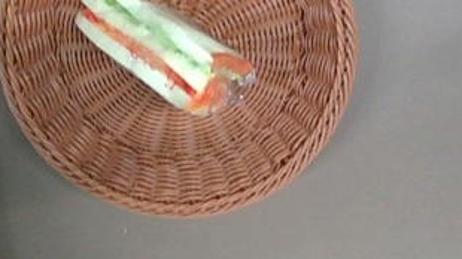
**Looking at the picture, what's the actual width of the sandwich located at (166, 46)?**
2.1 inches

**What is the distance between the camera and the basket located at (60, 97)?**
20.3 inches

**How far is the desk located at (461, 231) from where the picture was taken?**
23.1 inches

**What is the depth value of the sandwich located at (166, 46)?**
16.5 inches

